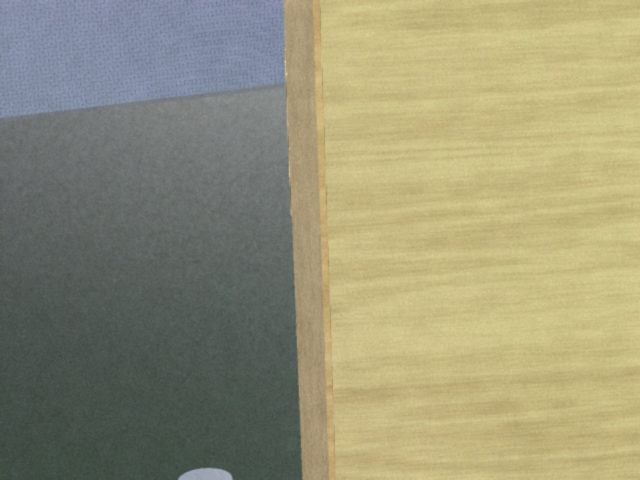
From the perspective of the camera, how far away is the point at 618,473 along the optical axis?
1.020 m

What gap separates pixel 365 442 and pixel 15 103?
3.602 meters

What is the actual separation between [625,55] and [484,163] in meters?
0.103

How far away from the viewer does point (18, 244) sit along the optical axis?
1559 mm

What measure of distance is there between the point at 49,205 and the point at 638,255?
740 millimetres

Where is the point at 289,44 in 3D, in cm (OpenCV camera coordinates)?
(-2.1, -13.3, 110.2)

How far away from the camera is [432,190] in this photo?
3.128ft

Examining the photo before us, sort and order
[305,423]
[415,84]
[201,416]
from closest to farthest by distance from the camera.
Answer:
[415,84] < [305,423] < [201,416]

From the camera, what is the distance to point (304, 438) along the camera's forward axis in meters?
1.192

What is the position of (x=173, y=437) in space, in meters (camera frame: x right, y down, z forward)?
(-0.152, 0.205, 1.683)

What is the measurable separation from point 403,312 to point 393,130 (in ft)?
0.369

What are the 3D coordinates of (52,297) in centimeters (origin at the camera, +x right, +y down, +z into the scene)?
(-26.2, 5.6, 158.8)

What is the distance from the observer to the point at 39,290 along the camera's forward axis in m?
1.580

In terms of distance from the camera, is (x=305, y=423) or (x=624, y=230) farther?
(x=305, y=423)

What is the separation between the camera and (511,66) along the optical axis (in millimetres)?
937

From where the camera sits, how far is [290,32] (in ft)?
3.568

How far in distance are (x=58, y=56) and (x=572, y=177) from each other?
3.642 metres

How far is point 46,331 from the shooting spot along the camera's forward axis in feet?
5.230

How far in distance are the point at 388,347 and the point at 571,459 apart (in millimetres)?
141

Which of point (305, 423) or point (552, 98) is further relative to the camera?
point (305, 423)

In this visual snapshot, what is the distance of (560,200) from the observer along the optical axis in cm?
96.4

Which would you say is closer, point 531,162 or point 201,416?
point 531,162

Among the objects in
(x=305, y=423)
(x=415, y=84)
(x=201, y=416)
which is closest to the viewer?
(x=415, y=84)
